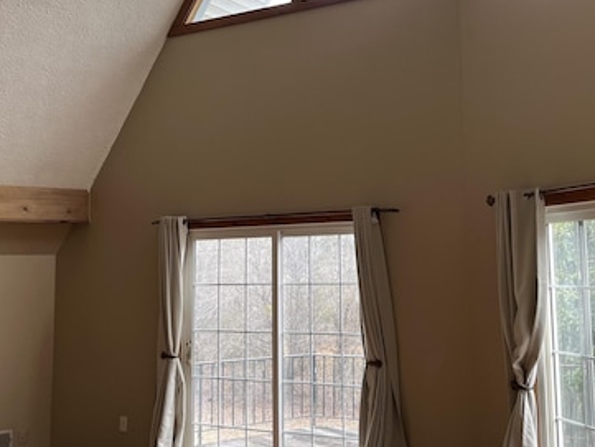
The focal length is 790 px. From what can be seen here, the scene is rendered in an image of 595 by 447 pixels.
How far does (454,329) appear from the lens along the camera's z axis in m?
4.72

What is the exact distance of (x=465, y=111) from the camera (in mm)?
4661

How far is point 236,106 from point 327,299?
1539 millimetres

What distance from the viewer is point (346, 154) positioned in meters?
5.15

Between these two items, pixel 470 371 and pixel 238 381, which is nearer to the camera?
pixel 470 371

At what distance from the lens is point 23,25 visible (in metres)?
5.33

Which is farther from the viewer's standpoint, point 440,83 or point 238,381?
point 238,381

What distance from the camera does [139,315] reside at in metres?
6.22

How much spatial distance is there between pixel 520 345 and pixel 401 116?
1.64 m

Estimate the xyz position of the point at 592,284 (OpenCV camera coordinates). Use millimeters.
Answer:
(1413, 293, 3723)

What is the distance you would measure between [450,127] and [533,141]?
2.28ft

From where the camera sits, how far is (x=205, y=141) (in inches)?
232

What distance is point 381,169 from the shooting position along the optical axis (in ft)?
16.4

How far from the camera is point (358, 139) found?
5097 millimetres

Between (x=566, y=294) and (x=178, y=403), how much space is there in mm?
3086

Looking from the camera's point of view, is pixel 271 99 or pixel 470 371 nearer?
pixel 470 371

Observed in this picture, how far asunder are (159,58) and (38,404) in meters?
2.96

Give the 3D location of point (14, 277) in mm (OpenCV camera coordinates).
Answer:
(-2266, 427, 6625)

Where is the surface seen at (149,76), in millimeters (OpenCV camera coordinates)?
(-1146, -1142, 6208)

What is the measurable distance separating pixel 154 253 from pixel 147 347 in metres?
0.71

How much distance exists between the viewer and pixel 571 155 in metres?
3.83
